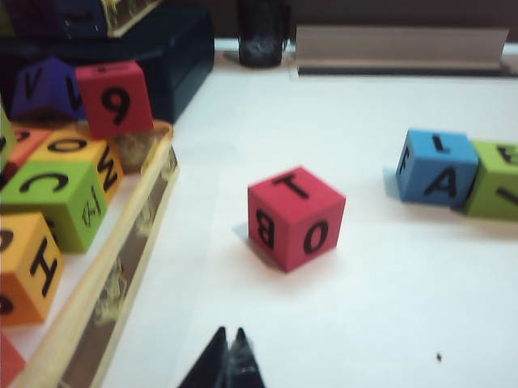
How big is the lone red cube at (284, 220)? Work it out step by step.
Physical size ≈ 7.9 cm
Opposite edges: (251, 239), (339, 191)
Apparent size = √((339 − 251)² + (239 − 191)²) = 100 px
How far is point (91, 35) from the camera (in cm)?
42.0
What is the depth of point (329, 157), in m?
0.398
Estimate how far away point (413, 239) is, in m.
0.296
